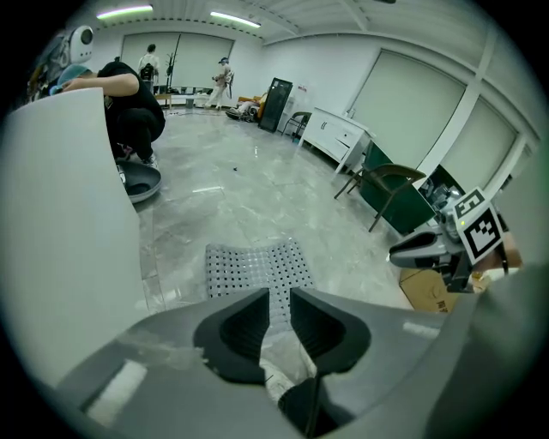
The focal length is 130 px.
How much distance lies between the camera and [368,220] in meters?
1.11

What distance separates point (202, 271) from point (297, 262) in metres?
0.38

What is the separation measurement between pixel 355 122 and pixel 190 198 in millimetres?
2033

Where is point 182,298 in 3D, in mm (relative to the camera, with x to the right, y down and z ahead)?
(-321, 263, 342)

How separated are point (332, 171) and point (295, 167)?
717 mm

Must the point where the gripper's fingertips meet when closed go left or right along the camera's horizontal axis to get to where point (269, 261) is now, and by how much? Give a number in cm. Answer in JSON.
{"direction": "left", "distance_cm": 3.7}

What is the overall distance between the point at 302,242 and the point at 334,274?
9.50 inches

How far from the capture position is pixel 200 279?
40.7 cm

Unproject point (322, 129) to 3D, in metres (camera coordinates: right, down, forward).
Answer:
(0.704, -1.437, 1.674)

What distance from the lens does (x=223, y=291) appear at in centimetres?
37.2

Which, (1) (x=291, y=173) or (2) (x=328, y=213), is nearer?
(2) (x=328, y=213)

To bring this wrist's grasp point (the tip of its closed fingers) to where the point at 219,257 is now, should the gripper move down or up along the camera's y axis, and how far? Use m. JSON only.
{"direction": "down", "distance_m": 0.079}

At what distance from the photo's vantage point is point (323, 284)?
54.7 cm

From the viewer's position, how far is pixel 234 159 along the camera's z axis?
1.05 metres

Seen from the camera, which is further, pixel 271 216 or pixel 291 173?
pixel 291 173

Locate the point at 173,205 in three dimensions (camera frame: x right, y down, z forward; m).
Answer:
(-0.536, -0.086, 0.565)

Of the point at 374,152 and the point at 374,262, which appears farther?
the point at 374,152

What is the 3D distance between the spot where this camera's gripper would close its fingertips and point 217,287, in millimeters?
367

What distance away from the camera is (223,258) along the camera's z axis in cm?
45.7

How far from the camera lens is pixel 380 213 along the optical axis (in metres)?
0.90

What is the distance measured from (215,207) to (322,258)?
626 millimetres

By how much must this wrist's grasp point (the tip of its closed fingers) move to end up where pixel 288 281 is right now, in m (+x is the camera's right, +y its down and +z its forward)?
(0.040, 0.184, 0.371)

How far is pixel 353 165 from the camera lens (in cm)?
186.2

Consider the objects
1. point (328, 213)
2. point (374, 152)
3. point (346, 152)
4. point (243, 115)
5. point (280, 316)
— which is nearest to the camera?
point (280, 316)

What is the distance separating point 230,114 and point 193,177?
2.56 m

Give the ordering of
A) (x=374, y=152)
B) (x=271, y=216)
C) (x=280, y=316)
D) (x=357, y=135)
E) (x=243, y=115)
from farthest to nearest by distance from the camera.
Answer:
(x=243, y=115), (x=357, y=135), (x=374, y=152), (x=271, y=216), (x=280, y=316)

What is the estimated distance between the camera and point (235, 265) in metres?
0.47
